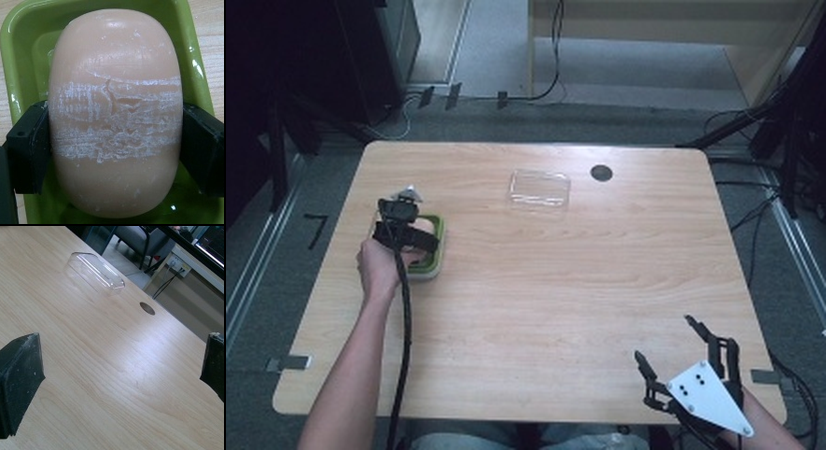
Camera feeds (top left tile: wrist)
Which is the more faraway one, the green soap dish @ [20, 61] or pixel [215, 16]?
pixel [215, 16]

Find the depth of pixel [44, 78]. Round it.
11 cm

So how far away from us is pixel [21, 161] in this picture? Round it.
6 cm

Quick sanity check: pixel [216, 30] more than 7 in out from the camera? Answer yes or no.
no

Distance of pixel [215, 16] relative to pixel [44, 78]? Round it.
11 cm

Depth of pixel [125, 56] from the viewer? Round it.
7 cm

